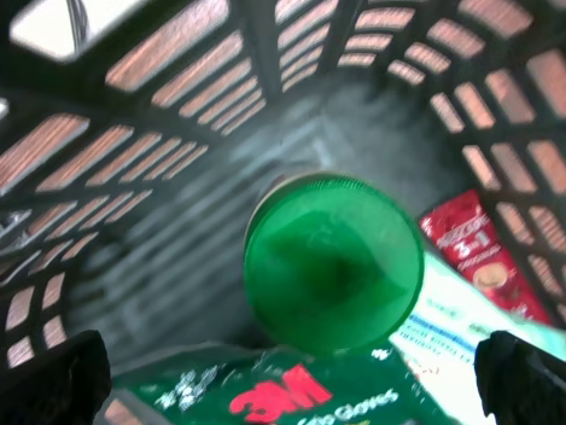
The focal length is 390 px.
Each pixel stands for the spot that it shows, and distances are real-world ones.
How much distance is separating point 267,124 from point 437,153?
0.312ft

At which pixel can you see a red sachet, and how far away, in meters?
(472, 243), 0.214 meters

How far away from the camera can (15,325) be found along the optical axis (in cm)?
19.7

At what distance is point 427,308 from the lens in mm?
214

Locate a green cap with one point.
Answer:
(332, 265)

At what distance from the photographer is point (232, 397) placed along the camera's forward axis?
0.713ft

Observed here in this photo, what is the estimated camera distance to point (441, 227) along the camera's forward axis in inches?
8.52

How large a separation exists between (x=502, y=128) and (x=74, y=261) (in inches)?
8.72

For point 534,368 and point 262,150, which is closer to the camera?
point 534,368

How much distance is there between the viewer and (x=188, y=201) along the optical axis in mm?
220

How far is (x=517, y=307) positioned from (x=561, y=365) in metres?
0.172

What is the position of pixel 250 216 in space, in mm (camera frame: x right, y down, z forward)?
(-18, 2, 223)

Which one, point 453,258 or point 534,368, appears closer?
point 534,368

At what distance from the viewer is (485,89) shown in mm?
155

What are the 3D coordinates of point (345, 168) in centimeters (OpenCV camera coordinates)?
(3.5, -2.5, 21.9)

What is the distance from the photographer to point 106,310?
0.752 feet

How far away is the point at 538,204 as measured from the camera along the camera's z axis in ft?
0.558

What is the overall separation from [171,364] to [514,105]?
8.41 inches

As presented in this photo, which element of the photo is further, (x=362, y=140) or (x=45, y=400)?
(x=362, y=140)
